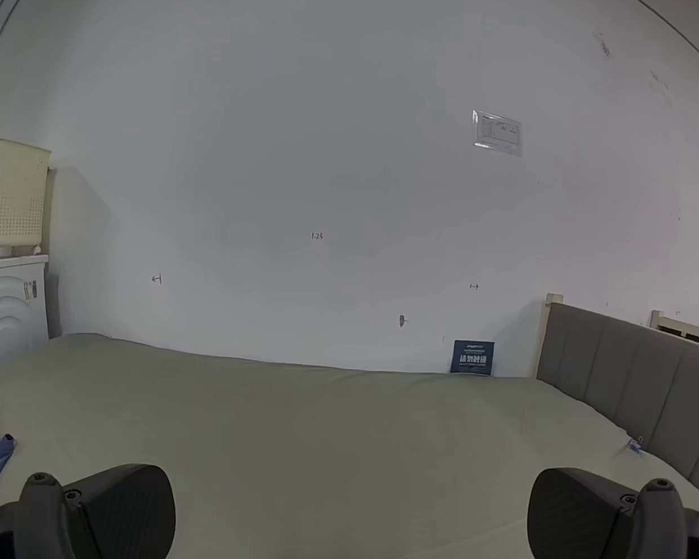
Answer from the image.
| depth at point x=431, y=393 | 90cm |
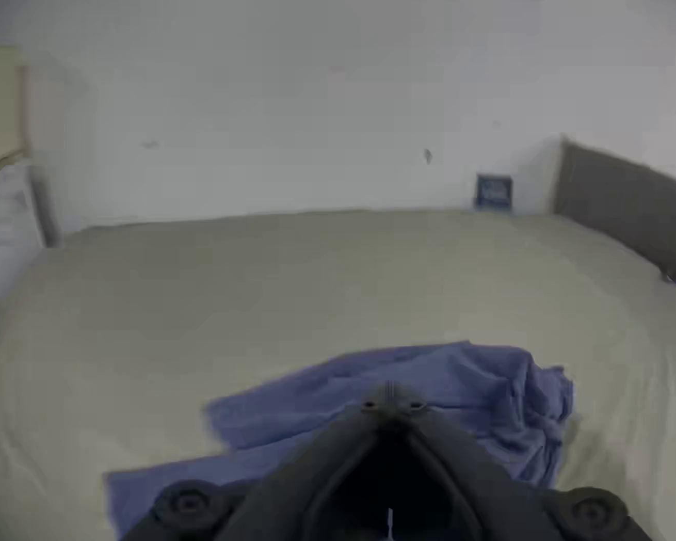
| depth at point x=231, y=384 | 36cm |
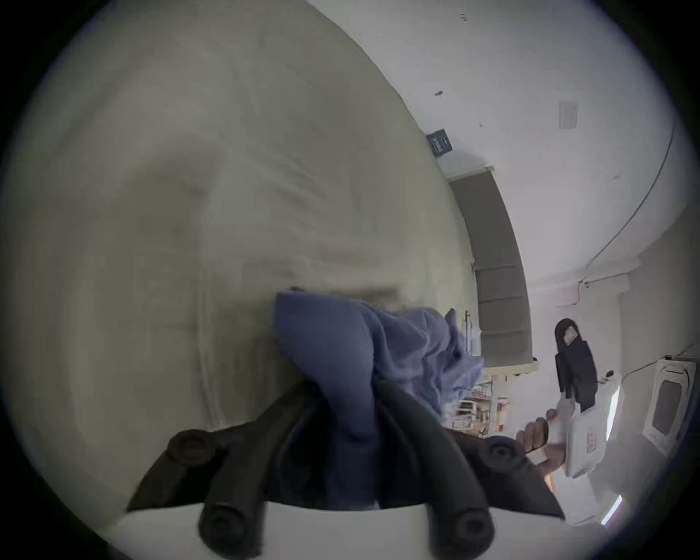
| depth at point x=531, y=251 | 141cm |
